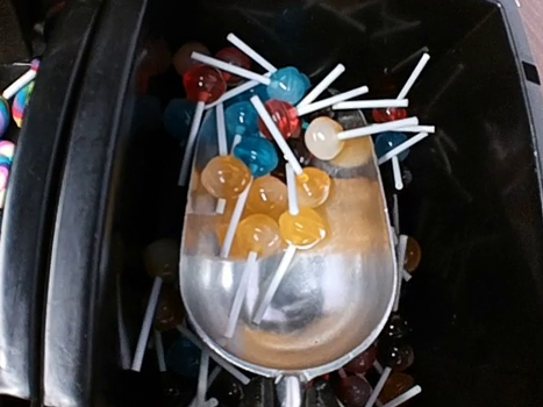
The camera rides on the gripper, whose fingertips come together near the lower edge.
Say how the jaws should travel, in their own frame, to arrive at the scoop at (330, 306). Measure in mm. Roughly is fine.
right: 12 mm, then up: 11 mm, then forward: 23 mm

